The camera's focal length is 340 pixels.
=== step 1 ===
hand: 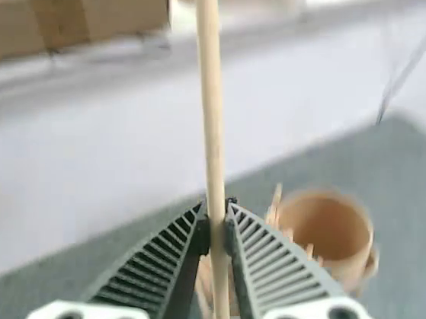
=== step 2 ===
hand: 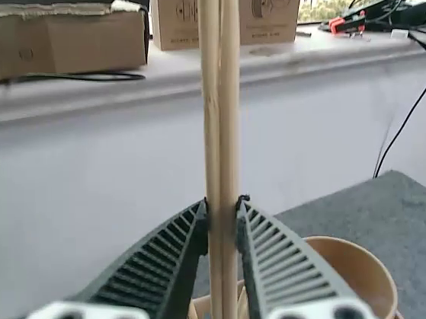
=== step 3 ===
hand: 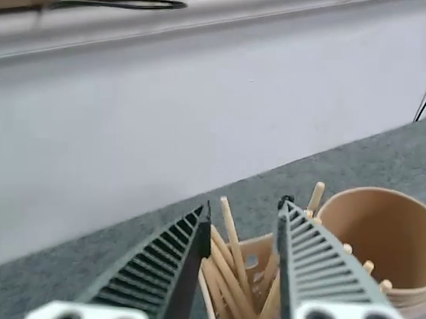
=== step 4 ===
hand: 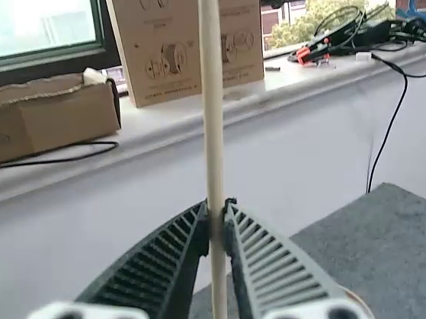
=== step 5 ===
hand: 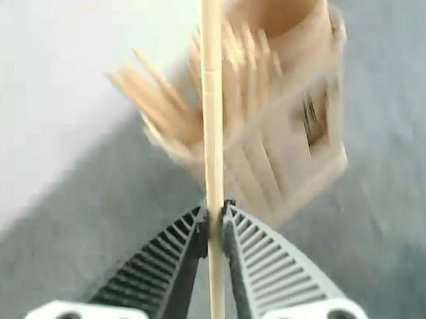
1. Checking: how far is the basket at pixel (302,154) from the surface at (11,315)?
about 367 mm
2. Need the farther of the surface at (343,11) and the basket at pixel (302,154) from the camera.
the surface at (343,11)
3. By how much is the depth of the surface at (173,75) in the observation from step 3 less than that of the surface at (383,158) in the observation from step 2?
268 mm
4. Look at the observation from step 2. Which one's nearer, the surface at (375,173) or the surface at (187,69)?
the surface at (187,69)
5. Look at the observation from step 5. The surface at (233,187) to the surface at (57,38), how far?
about 272 mm
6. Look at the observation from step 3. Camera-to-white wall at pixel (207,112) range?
about 409 mm
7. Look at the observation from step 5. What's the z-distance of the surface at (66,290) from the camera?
about 387 mm
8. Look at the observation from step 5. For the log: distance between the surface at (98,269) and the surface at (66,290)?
about 42 mm
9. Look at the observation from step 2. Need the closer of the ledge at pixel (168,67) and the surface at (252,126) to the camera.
the ledge at pixel (168,67)
